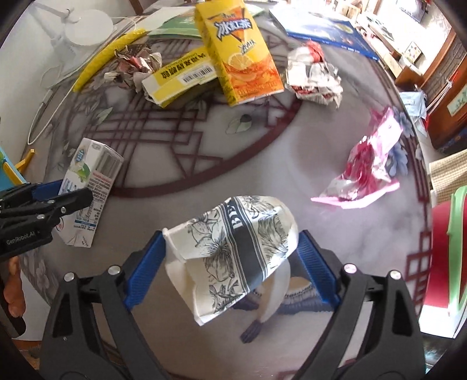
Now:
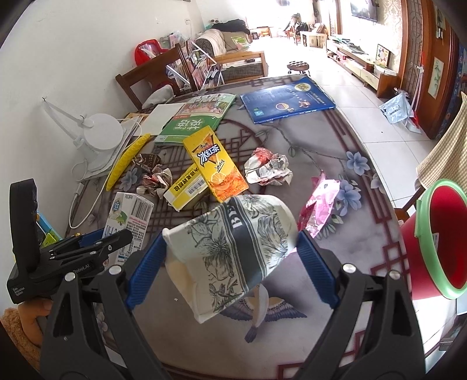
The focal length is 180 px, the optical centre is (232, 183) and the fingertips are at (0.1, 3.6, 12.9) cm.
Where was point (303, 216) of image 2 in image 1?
[356, 158]
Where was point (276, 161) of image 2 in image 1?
[331, 68]
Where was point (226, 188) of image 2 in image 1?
[250, 79]
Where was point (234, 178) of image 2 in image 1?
[265, 70]
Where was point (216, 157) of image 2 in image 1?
[243, 34]
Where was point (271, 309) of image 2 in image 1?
[290, 297]
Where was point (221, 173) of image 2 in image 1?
[246, 57]
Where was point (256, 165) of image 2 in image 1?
[306, 59]
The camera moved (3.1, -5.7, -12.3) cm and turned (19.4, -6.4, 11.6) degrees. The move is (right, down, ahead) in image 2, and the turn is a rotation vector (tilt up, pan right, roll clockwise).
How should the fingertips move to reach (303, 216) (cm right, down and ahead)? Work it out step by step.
Same point in image 1: (356, 158)
Lens distortion: too large to triangulate
Estimated depth ≈ 25.9 cm
Right of the camera ≈ 10.9 cm
Down from the camera ≈ 5.1 cm
Offset = (right, down, depth) - fingertips = (10.9, 5.1, 25.9) - (0.1, 3.6, 12.9) = (10.8, 1.5, 13.0) cm
Between the fingers? no
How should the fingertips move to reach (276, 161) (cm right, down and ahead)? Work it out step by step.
Same point in image 1: (331, 68)
Lens distortion: too large to triangulate
Estimated depth ≈ 29.1 cm
Right of the camera ≈ 7.3 cm
Down from the camera ≈ -3.6 cm
Offset = (right, down, depth) - fingertips = (7.3, -3.6, 29.1) - (0.1, 3.6, 12.9) = (7.2, -7.2, 16.2) cm
Between the fingers? no
